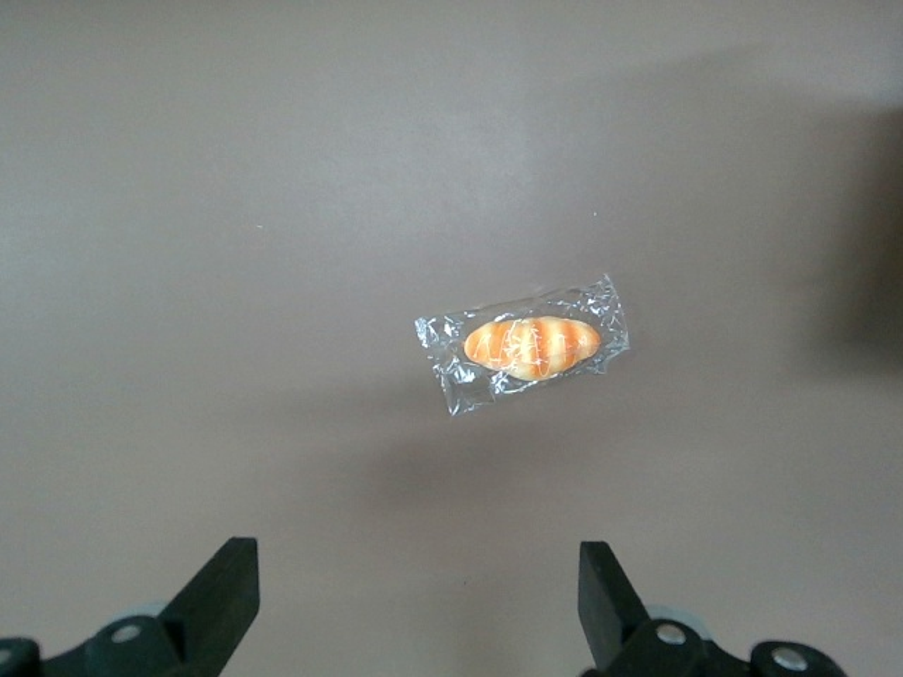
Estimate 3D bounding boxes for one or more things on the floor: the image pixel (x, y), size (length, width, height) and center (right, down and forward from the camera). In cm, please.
plastic wrapped bread: [480, 357], [20.4, 10.1, 2.9], [7.7, 1.0, 54.9] cm

